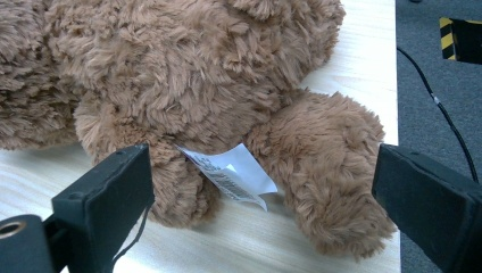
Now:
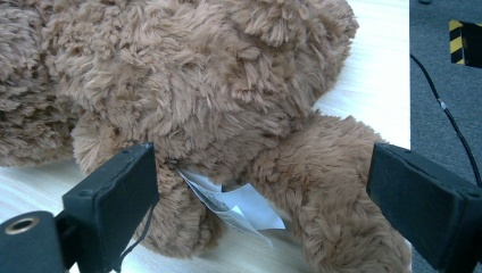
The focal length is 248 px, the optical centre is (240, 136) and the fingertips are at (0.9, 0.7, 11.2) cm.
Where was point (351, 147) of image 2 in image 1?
[338, 117]
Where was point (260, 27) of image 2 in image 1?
[247, 2]
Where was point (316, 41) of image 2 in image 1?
[301, 17]
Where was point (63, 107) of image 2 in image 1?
[65, 88]
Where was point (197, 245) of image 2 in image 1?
[195, 213]
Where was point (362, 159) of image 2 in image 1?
[347, 127]
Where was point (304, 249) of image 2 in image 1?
[296, 215]
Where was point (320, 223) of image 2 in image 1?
[310, 187]
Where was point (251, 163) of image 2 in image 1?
[245, 137]
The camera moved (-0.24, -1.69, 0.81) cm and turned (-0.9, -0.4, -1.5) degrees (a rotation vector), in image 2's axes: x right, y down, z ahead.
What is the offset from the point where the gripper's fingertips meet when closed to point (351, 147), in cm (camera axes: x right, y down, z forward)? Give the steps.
Match in image 1: (338, 117)
Lens distortion: small
Without the rotation = (338, 117) rotated by (0.9, 0.4, 1.5) degrees = (341, 116)
Shift in y = 116 − 147 = -31 px
Pixels from centre = 116 − 136 = -20 px
Depth = (focal length × move down − pixels from centre × move ahead) / shift = (248 × (-1.69) − (-20) × 0.81) / (-31) = (-419.12 − (-16.2)) / (-31) = -402.92 / (-31) = 13.0 cm
Right of the camera = (x − centre x) × depth / focal length = (351 − 240) × 13.0 / 248 = 5.8 cm
Down from the camera = (y − centre y) × depth / focal length = (147 − 136) × 13.0 / 248 = 0.6 cm
Offset = (right, down, depth) − fingertips = (5.8, 0.6, 13.0) − (0.9, 0.7, 11.2) = (4.9, -0.1, 1.8) cm
Between the fingers? no
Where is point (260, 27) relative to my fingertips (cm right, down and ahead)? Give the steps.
Match in image 1: (247, 2)
Lens distortion: small
Without the rotation = (247, 2) rotated by (0.9, 0.4, 1.5) degrees = (252, -3)
Shift in y = -3 − 27 = -30 px
Pixels from centre = -3 − 136 = -139 px
Depth = (focal length × move down − pixels from centre × move ahead) / shift = (248 × (-1.69) − (-139) × 0.81) / (-30) = (-419.12 − (-112.59)) / (-30) = -306.53 / (-30) = 10.2 cm
Right of the camera = (x − centre x) × depth / focal length = (260 − 240) × 10.2 / 248 = 0.8 cm
Down from the camera = (y − centre y) × depth / focal length = (27 − 136) × 10.2 / 248 = -4.5 cm
Offset = (right, down, depth) − fingertips = (0.8, -4.5, 10.2) − (0.9, 0.7, 11.2) = (-0.1, -5.2, -1.0) cm
Between the fingers? no
